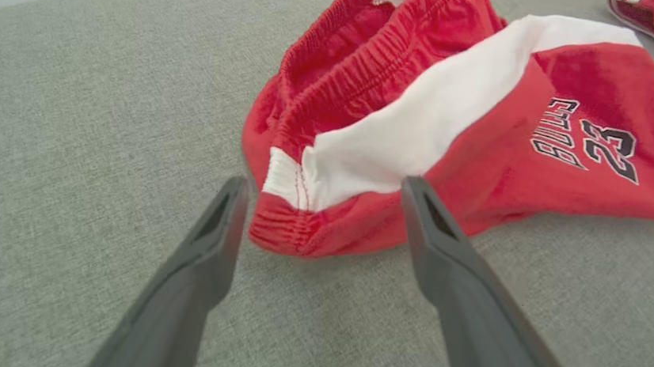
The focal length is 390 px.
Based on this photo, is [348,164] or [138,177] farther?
[138,177]

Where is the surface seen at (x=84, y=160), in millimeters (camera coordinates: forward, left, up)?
(174, 112, 10)

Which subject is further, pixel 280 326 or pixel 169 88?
pixel 169 88

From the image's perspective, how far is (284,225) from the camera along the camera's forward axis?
0.415 ft

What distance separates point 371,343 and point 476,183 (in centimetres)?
7.1

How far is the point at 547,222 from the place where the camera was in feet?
0.637

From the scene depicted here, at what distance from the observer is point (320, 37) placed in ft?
0.675

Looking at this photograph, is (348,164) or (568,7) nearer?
(348,164)

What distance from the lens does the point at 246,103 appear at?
0.208 m

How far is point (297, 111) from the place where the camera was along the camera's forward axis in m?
0.139

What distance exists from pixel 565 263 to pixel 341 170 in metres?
0.126

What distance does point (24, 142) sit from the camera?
6.96 inches

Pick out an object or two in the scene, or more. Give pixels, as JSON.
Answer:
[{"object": "gathered elastic waistband", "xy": [367, 49]}]

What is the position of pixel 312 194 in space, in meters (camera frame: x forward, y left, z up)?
(0.129, 0.005, -0.004)

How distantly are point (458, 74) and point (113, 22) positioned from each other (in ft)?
0.763

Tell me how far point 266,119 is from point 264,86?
0.040 metres

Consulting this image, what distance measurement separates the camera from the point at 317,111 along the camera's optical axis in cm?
14.2

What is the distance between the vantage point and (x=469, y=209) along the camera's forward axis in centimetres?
15.3
